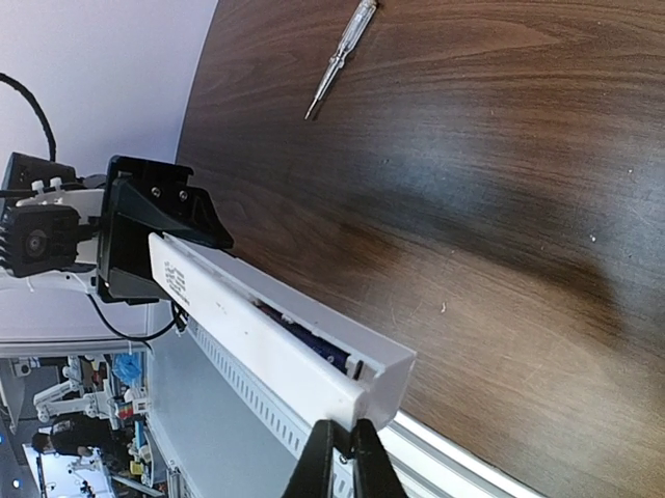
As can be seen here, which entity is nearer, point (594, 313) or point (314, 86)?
point (594, 313)

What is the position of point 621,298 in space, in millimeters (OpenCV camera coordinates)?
(148, 27, 141)

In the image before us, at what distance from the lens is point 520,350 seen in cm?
18.1

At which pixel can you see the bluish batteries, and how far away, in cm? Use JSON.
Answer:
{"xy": [310, 346], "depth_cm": 10.1}

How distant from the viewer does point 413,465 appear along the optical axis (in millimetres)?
226

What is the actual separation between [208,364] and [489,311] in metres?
0.41

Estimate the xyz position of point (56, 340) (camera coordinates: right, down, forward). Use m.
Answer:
(-0.601, 0.201, 0.569)

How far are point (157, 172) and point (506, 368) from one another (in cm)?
25.5

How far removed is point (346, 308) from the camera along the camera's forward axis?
0.28 meters

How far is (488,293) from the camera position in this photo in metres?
0.20

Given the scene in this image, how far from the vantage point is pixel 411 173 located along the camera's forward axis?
24.1cm

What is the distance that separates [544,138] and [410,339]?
158 millimetres

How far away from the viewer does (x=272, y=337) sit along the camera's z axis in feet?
0.34

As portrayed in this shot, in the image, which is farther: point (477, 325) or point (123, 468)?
point (123, 468)

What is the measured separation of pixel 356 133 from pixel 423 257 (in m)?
0.12

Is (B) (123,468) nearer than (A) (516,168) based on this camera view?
No

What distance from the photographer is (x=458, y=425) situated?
204 millimetres

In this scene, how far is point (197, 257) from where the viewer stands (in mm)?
151
